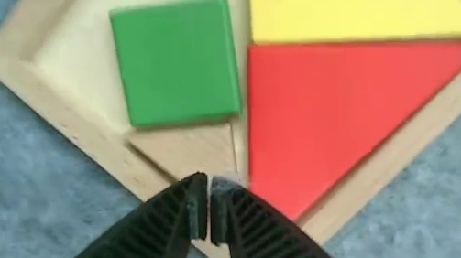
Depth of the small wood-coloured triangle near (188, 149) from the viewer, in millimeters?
137 mm
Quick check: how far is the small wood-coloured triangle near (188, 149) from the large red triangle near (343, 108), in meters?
0.052 m
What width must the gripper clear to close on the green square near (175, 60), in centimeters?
3.5 cm
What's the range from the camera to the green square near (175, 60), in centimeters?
12.3 cm
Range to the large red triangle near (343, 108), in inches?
4.9 in
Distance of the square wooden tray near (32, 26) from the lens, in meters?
0.127 m
